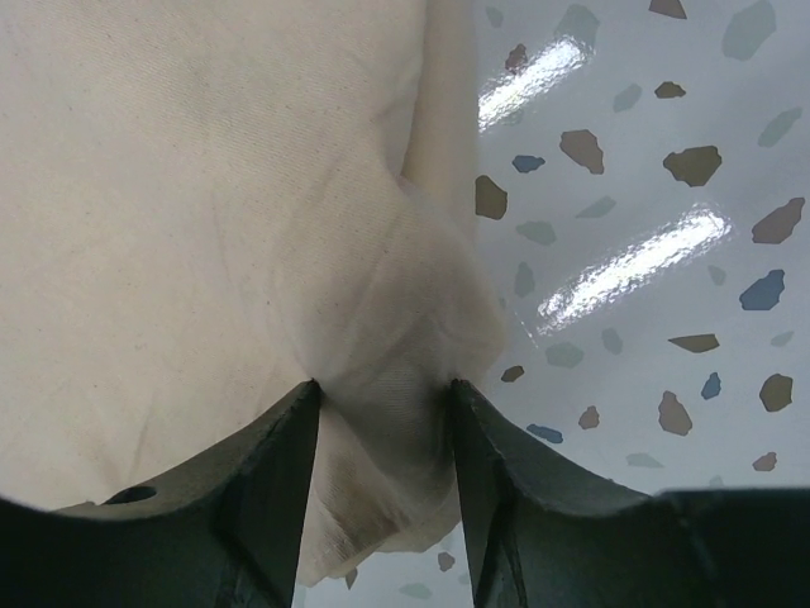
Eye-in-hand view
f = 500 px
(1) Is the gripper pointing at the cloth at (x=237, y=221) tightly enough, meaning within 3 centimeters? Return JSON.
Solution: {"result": false}
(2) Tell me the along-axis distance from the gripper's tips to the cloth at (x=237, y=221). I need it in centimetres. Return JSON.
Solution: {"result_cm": 4.3}
